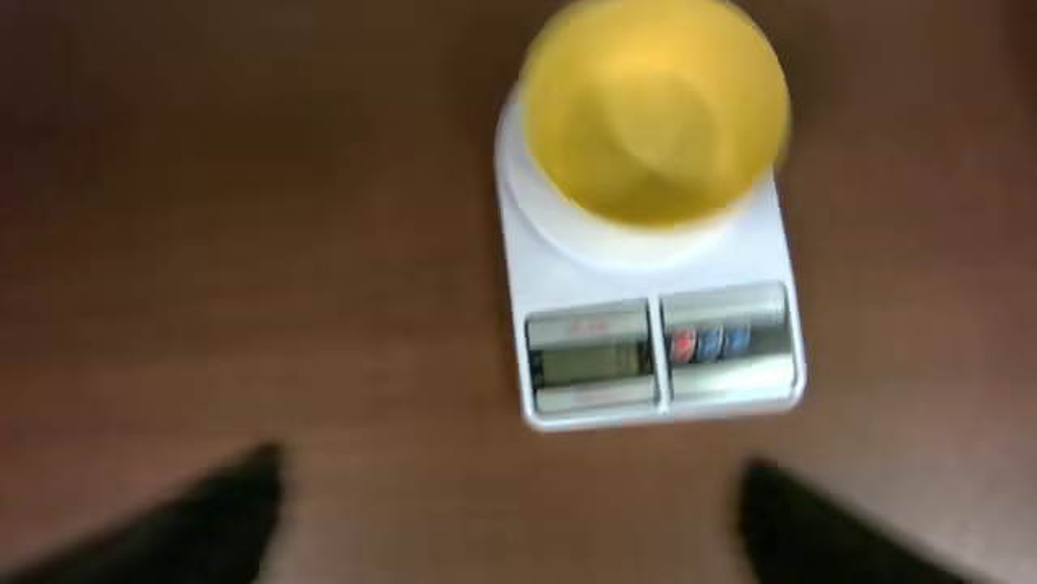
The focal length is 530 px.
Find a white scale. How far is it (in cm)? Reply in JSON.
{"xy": [657, 315], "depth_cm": 28.5}
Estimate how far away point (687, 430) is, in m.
0.295
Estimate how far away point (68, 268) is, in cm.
34.0
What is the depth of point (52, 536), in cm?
31.4
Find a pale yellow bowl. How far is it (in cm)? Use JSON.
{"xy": [653, 96], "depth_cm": 28.3}
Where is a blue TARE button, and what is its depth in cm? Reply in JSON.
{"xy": [710, 334], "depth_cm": 28.3}
